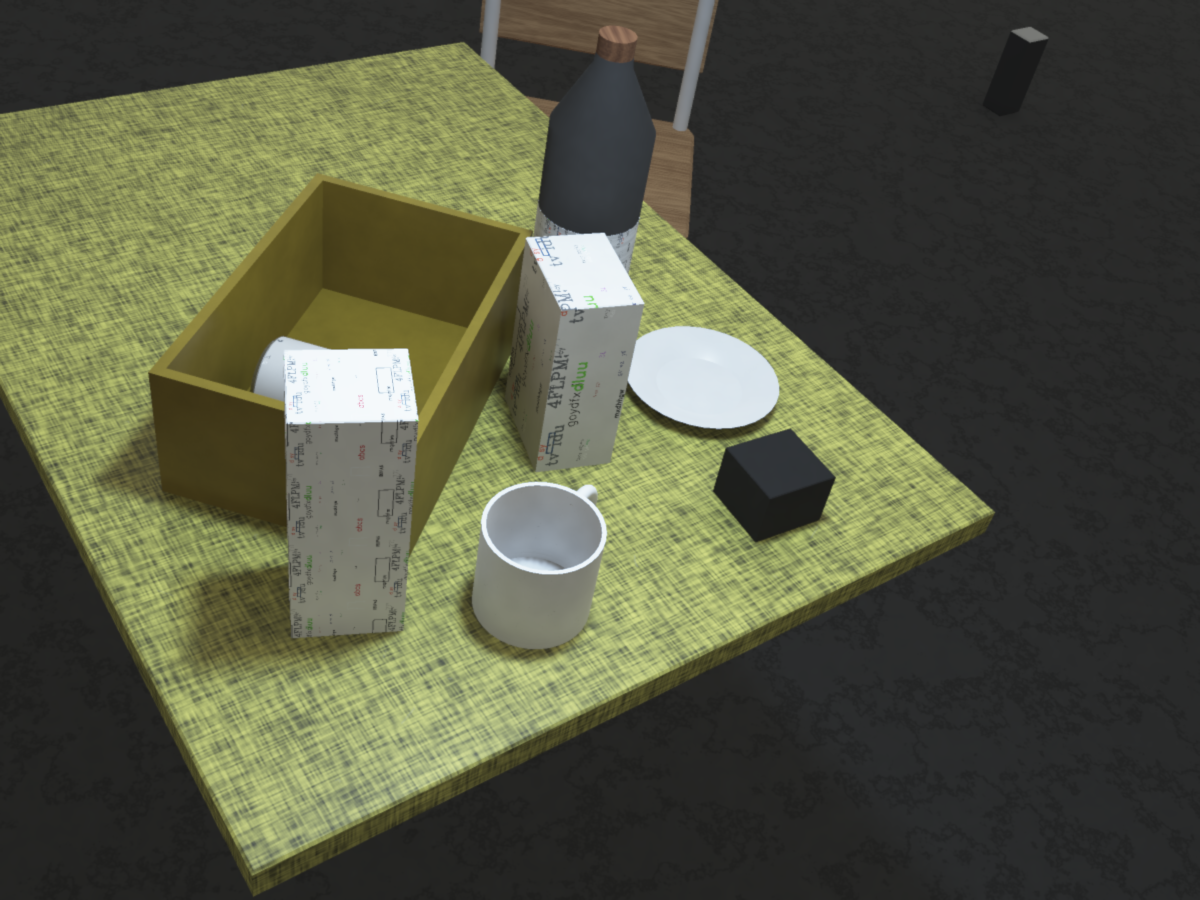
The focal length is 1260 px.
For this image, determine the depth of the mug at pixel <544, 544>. 0.97 meters
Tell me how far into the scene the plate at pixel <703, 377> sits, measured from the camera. 1.18 meters
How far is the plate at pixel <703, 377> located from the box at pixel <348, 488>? 0.46 meters
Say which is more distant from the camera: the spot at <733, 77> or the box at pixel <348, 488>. The spot at <733, 77>
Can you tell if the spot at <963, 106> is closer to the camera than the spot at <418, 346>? No
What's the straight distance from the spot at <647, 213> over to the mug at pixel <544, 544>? 0.53 meters
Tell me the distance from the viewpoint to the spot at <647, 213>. 1.38 meters
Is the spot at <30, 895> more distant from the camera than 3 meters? No
